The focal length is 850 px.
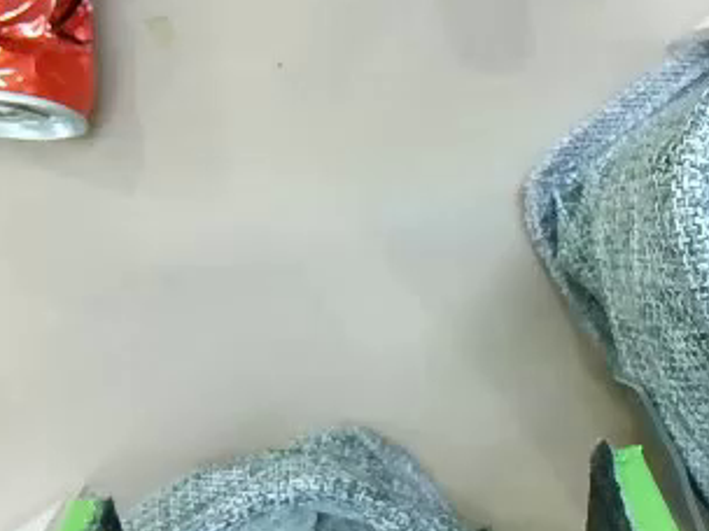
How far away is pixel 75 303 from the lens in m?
0.263

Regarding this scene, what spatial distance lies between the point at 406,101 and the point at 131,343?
115 millimetres

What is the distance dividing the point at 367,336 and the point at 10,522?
0.445ft

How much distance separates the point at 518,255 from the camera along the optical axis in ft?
0.819

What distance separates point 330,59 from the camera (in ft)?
0.860

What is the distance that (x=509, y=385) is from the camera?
0.807ft

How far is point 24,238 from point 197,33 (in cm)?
8.9

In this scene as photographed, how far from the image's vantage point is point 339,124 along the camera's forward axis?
10.22 inches

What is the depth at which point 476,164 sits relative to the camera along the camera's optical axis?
254mm

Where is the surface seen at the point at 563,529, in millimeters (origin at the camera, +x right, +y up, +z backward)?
(63, -79, -240)

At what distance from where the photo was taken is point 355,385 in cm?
25.1

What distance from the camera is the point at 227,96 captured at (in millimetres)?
264

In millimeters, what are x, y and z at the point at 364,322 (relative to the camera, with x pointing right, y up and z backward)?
(3, -17, -253)

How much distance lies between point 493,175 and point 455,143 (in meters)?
0.015

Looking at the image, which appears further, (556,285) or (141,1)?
(141,1)

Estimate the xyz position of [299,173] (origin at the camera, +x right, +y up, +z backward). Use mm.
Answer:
(-17, 28, -259)

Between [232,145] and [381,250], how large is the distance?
0.190 ft

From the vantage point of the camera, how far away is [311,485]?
17.5cm

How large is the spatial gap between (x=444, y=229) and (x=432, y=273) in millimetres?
14
